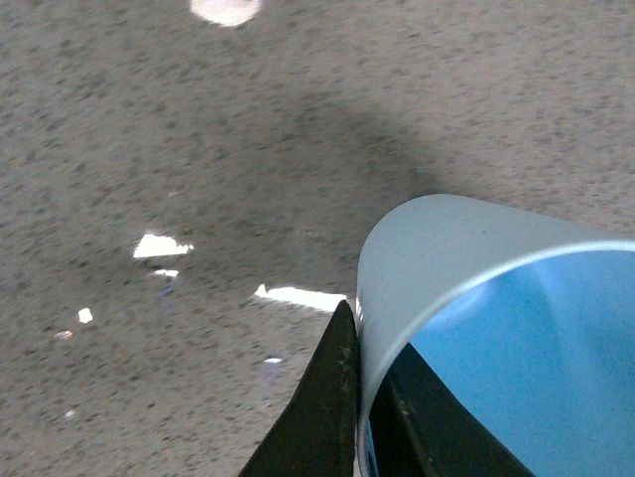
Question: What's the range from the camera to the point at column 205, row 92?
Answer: 140mm

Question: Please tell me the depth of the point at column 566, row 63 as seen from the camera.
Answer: 170mm

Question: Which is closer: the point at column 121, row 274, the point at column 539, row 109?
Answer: the point at column 121, row 274

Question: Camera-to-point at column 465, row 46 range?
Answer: 159mm

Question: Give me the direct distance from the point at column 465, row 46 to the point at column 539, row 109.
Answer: 44mm

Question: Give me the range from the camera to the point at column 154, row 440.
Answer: 160mm

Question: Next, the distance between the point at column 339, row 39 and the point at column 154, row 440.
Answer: 174mm

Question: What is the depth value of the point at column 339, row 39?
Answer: 147mm

